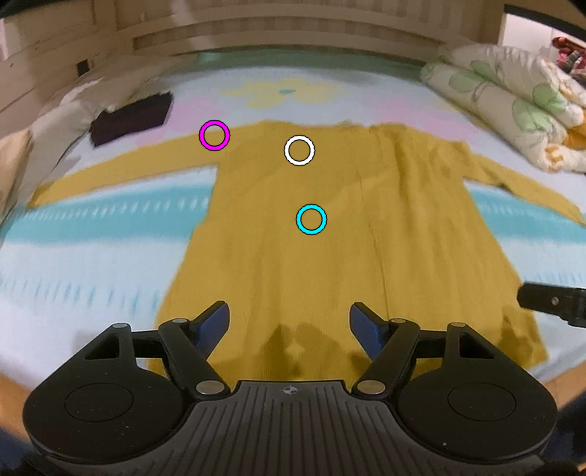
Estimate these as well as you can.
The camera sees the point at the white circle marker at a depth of 386 mm.
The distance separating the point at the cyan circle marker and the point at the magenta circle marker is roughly 262 mm.
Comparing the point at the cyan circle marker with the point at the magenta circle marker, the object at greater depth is the point at the magenta circle marker.
